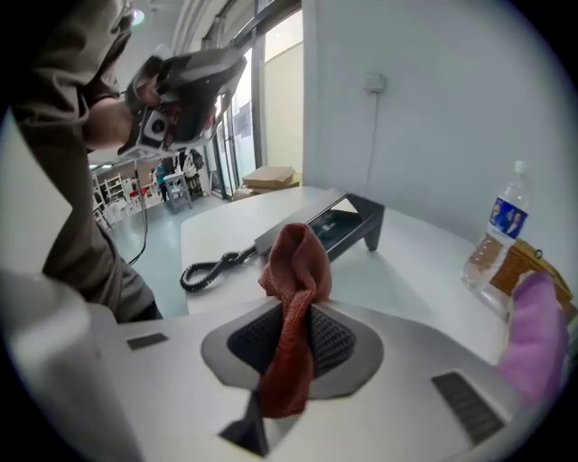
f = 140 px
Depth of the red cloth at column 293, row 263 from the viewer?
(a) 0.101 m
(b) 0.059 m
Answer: a
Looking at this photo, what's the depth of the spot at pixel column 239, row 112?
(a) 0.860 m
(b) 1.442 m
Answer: b
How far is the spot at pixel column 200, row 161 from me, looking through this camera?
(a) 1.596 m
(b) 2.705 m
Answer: b
